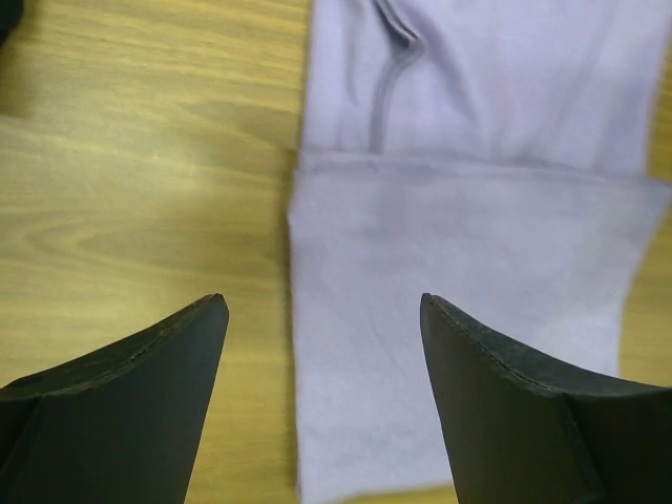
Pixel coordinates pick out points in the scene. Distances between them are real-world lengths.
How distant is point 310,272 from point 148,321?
9.5 centimetres

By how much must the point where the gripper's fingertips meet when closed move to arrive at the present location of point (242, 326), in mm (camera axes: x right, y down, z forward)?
(-51, 24, 93)

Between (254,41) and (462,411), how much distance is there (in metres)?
0.197

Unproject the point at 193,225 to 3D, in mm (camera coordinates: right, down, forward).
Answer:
(-79, -18, 223)

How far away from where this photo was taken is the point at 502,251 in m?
0.271

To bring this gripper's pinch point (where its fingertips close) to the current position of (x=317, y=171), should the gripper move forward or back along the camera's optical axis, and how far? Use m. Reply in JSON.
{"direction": "forward", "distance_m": 0.082}

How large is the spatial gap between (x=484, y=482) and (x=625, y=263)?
0.281 metres

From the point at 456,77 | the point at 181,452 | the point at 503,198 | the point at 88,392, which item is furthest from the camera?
the point at 503,198

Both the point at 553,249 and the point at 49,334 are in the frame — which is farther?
the point at 553,249

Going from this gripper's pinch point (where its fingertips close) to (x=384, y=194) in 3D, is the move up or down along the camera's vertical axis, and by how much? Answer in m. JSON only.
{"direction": "up", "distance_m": 0.054}

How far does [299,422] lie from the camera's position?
0.261 metres

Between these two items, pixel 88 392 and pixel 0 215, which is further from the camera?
pixel 0 215

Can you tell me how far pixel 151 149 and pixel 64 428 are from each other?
0.176 meters

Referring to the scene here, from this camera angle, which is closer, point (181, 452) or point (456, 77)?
point (181, 452)

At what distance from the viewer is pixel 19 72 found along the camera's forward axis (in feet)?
0.618

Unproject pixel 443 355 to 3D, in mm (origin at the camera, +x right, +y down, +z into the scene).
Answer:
(31, 29, 120)

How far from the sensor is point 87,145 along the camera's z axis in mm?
202

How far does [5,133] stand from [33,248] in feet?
0.183

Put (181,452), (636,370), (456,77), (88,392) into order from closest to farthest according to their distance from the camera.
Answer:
(88,392), (181,452), (456,77), (636,370)

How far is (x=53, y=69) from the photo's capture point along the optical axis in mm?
191

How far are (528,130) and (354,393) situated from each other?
0.657 ft

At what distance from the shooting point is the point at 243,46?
0.208 meters

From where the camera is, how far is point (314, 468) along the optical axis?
27.4cm

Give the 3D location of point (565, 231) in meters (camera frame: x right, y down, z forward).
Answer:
(0.155, -0.018, 0.280)

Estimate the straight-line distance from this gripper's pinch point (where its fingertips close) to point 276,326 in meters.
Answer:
0.106

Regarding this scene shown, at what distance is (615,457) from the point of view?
0.051 meters

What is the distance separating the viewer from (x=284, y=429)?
26.5 centimetres
